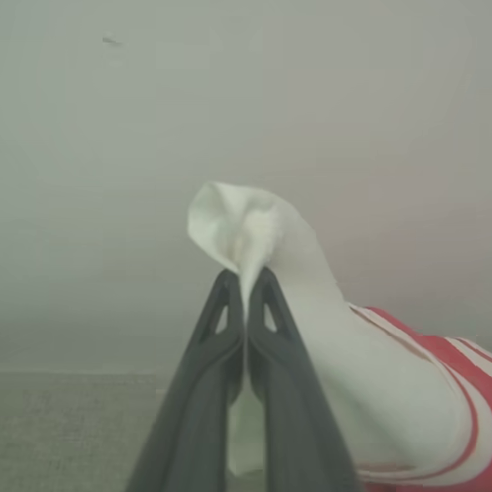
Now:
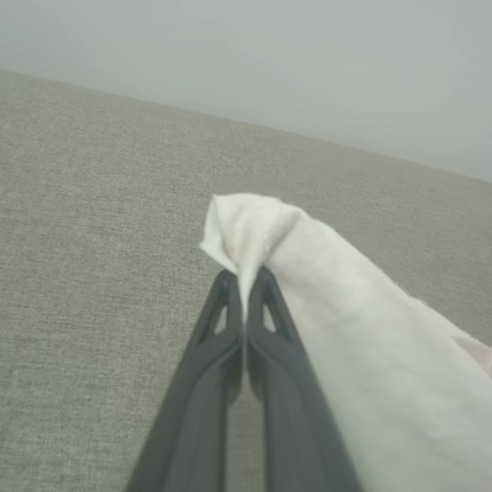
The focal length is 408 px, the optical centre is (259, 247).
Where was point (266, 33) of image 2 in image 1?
[360, 228]
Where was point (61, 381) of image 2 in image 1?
out of view
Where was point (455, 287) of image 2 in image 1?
out of view
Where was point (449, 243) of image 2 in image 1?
out of view
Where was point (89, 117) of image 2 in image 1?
out of view
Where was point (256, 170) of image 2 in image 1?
out of view
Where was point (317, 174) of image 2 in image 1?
out of view
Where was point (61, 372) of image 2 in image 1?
out of view
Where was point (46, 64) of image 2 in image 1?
[37, 284]
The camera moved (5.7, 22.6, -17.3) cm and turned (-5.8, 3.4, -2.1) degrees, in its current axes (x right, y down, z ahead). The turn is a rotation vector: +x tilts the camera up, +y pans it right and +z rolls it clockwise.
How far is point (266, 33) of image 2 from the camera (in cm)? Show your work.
In image 1: (360, 228)
Lens distortion: small
With the camera's turn undone = (360, 228) rotated by (5.8, -3.4, 2.1) degrees = (337, 190)
Shift in y = 190 - 33 = 157 px
Pixels from centre = 190 - 247 = -57 px
Depth = (focal length × move down - pixels from centre × move ahead) / shift = (408 × 22.6 - (-57) × (-17.3)) / 157 = (9220.8 - 986.1) / 157 = 8234.7 / 157 = 52.5 cm
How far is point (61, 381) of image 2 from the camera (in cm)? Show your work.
In image 1: out of view, so can't triangulate
Depth ≈ 16.2 cm
